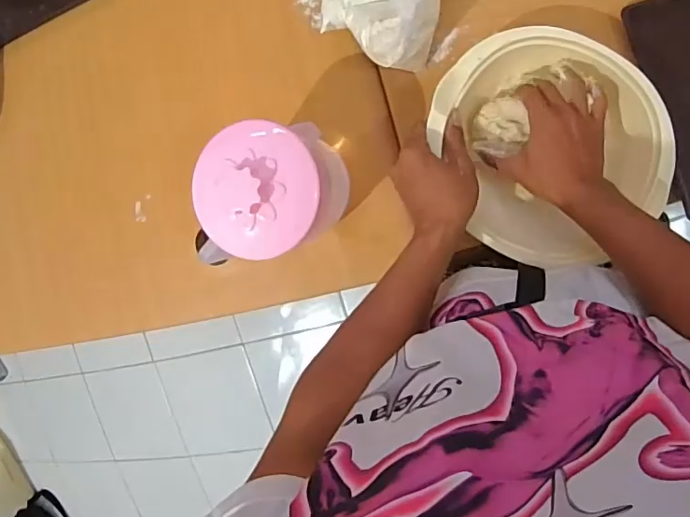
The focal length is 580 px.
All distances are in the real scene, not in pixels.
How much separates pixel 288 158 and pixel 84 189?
379 millimetres

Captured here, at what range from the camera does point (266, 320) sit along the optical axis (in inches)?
57.82

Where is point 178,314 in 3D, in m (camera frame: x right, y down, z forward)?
(-0.202, 0.072, 0.679)

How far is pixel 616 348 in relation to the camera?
0.319 meters

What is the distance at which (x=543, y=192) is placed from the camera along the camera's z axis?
489mm

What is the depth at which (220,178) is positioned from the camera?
479mm

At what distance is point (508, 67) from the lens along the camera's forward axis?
558mm

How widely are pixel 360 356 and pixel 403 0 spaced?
296mm

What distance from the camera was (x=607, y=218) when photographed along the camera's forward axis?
1.458ft

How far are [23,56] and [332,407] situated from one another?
682mm

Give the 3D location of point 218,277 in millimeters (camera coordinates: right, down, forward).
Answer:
(-149, 25, 668)

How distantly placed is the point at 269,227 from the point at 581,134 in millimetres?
289

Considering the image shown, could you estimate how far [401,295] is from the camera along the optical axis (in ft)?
1.491

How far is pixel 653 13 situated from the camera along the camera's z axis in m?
0.504

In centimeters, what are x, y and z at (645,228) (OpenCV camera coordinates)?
(24.3, -1.8, 42.2)

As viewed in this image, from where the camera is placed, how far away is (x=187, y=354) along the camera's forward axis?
4.963ft
